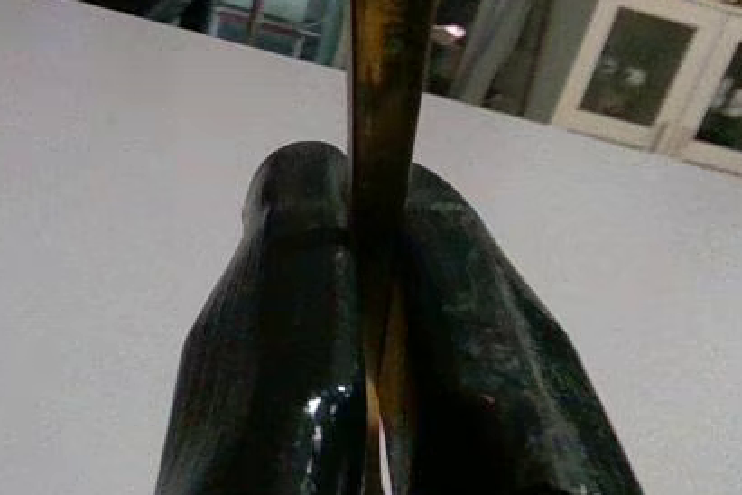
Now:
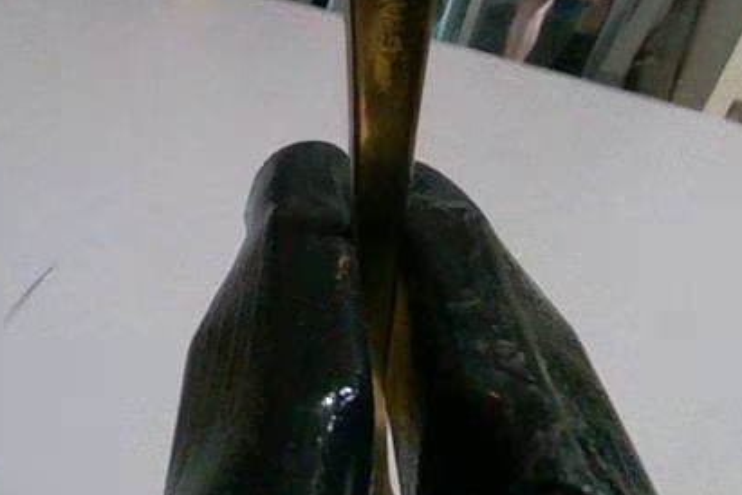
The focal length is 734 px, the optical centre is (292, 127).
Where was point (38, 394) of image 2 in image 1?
out of view
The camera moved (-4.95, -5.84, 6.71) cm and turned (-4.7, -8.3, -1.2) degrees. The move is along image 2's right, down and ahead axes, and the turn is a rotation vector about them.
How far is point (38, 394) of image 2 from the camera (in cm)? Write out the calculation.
Match in image 1: out of view, so can't triangulate
Depth by eye ≈ 21.6 cm
